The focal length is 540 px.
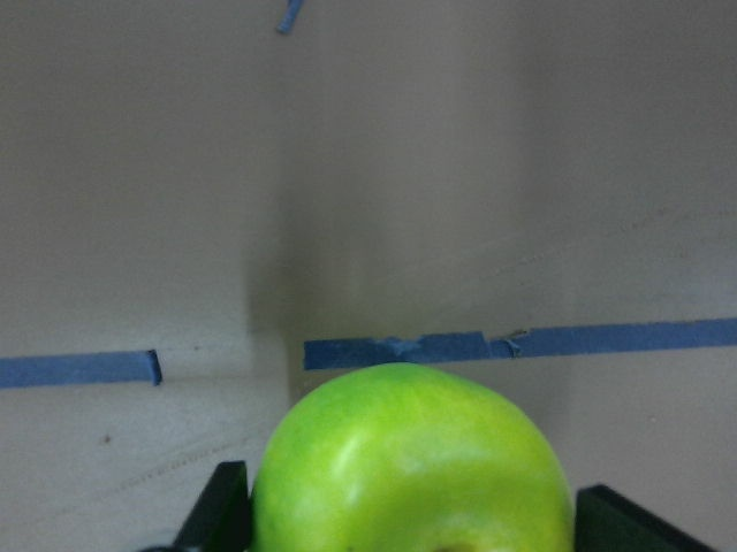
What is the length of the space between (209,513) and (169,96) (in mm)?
117

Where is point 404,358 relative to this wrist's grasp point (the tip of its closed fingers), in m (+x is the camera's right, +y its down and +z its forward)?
(-0.001, -0.030, 0.017)

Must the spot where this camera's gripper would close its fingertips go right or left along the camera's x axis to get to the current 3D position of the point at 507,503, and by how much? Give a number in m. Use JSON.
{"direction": "right", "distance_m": 0.023}

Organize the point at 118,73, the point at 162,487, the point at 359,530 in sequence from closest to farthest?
the point at 359,530, the point at 118,73, the point at 162,487

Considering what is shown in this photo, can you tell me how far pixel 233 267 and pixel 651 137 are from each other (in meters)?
0.140

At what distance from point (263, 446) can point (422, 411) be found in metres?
0.064

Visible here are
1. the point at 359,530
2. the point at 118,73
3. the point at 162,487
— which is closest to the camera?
the point at 359,530

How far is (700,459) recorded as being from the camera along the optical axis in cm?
19.1

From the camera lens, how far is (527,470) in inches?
5.71

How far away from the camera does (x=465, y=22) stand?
6.38 inches

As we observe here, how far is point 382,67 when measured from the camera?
0.163 m

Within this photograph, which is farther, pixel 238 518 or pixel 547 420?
pixel 547 420

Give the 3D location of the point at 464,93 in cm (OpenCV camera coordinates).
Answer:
(2.9, -5.6, 16.5)

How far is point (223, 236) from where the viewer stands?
16.7 centimetres

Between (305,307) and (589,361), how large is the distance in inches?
3.84

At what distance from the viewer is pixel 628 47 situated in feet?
0.547

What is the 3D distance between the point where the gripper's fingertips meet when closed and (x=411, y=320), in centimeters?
4.6

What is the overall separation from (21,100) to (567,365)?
0.190 meters

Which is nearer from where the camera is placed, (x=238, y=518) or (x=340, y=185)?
(x=238, y=518)

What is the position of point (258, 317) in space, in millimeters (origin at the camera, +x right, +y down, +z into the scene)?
(-36, 13, 172)

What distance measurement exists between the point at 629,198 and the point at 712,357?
0.064m

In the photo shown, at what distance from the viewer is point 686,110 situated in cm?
17.1

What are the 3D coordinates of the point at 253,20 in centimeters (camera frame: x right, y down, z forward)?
(-3.5, -7.6, 15.8)

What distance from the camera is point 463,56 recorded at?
0.537 ft

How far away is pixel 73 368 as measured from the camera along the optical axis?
17.0 centimetres

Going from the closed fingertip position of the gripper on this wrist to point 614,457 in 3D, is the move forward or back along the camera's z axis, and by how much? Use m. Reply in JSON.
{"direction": "forward", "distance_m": 0.028}

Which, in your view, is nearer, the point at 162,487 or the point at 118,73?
the point at 118,73
